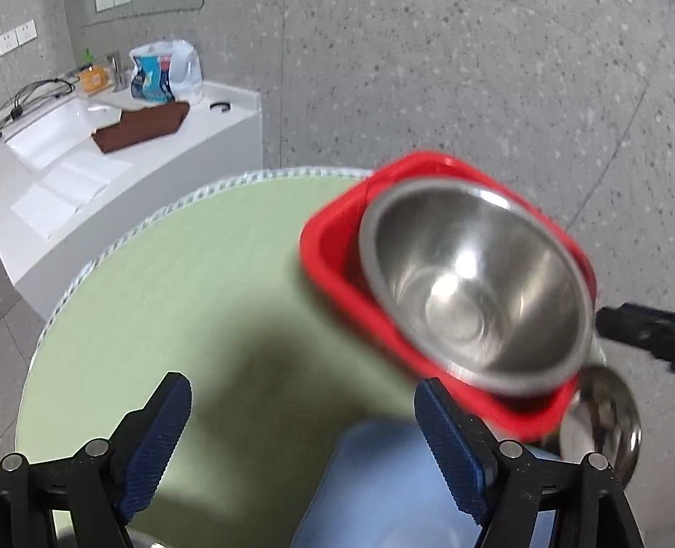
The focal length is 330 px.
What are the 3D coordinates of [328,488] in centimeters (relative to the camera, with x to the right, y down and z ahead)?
(-0.2, 11.4, 15.3)

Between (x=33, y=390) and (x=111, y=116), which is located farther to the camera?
(x=111, y=116)

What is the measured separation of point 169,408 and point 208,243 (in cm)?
25.8

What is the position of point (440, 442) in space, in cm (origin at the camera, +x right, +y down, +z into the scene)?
(3.1, 4.7, 8.4)

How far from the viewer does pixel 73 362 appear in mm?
216

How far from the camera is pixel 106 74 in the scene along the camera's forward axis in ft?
1.947

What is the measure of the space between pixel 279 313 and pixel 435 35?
0.364 m

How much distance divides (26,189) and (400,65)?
2.097ft

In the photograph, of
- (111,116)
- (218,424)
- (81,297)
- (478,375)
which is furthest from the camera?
(111,116)

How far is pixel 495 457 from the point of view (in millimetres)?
66

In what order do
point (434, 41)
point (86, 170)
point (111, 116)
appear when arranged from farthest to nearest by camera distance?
1. point (111, 116)
2. point (86, 170)
3. point (434, 41)

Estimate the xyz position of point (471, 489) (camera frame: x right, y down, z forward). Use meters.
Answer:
(0.033, 0.050, 0.063)

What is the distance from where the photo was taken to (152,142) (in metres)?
0.479

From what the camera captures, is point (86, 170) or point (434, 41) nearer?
point (434, 41)

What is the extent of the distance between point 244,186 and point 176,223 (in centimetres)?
9.3

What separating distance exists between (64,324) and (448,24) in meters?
0.523

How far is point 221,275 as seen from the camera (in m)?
0.290

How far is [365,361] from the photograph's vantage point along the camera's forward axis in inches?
9.88

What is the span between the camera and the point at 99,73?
573mm

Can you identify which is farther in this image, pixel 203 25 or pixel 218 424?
pixel 203 25

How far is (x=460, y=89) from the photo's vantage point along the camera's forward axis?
348 millimetres

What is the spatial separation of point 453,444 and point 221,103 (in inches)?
25.99

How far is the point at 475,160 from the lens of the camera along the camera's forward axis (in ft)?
1.307
